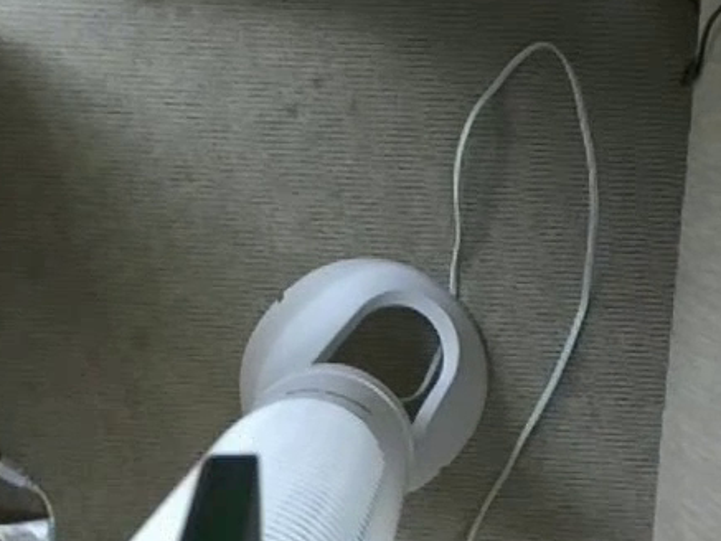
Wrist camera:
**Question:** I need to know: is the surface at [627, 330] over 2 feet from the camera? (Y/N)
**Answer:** Y.

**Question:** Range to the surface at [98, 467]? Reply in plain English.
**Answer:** Seen from the camera, the surface at [98, 467] lies at a depth of 4.3 feet.

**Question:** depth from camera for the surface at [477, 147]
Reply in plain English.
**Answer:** The depth of the surface at [477, 147] is 4.0 feet.

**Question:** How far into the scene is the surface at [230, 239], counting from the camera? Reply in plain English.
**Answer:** The camera is separated from the surface at [230, 239] by 4.2 feet.

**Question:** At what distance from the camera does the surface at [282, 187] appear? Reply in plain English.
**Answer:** The range from the camera to the surface at [282, 187] is 4.1 feet.

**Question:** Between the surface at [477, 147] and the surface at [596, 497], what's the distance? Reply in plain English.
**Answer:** The direct distance between the surface at [477, 147] and the surface at [596, 497] works out to 1.3 feet.

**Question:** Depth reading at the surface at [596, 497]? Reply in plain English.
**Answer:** The estimated depth of the surface at [596, 497] from the camera is 4.2 feet.

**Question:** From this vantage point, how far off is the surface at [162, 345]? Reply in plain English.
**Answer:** The camera is separated from the surface at [162, 345] by 4.2 feet.

